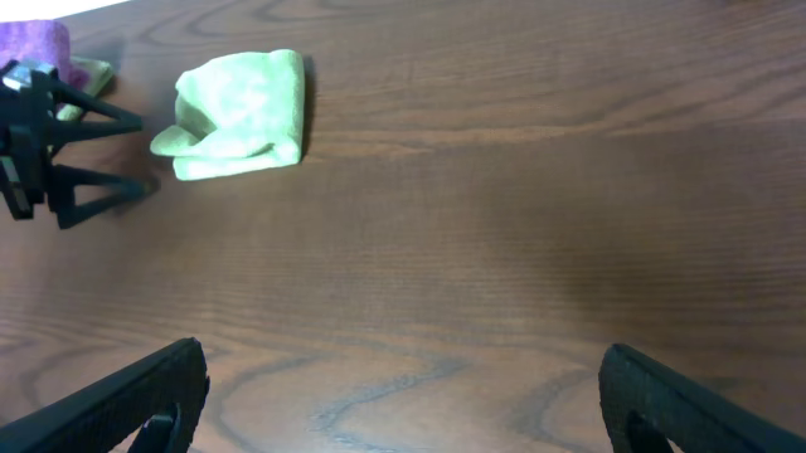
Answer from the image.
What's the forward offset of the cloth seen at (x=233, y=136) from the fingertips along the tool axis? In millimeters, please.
roughly 310 mm
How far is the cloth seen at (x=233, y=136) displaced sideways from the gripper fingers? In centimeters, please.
left by 15.8 cm
